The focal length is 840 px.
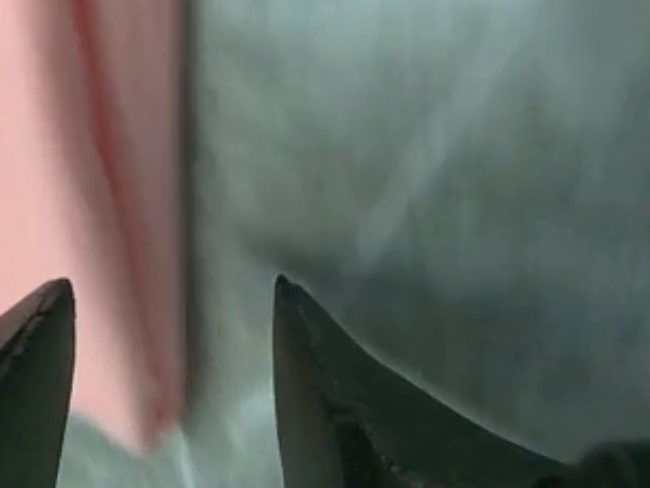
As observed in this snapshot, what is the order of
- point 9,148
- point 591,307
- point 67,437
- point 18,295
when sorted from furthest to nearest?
point 67,437
point 18,295
point 9,148
point 591,307

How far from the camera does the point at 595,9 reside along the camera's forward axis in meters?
0.105

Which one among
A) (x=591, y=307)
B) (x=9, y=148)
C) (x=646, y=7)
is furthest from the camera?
(x=9, y=148)

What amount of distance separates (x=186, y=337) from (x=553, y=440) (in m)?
0.082

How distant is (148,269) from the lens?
168 millimetres

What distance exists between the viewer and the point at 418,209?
134 millimetres

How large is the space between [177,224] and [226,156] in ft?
0.069

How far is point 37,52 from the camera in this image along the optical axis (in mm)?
135

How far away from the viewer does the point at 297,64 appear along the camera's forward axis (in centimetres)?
13.4

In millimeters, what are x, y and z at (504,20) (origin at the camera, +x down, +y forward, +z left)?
(-29, 112, -23)

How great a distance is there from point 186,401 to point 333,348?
9.9 centimetres

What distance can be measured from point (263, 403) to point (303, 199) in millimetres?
56

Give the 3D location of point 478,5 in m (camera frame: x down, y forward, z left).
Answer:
(-0.032, 0.113, -0.020)

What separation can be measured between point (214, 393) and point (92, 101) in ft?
0.253

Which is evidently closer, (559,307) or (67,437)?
(559,307)

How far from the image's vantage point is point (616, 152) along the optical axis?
112 mm

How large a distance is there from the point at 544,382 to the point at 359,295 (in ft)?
0.110

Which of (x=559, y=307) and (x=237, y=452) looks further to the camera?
(x=237, y=452)

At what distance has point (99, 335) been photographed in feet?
0.567

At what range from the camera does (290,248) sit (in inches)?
6.10

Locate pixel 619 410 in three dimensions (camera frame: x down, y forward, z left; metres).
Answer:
(0.024, 0.131, -0.042)

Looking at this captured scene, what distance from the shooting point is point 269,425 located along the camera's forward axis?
18.5 cm

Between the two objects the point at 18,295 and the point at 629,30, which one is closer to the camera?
the point at 629,30
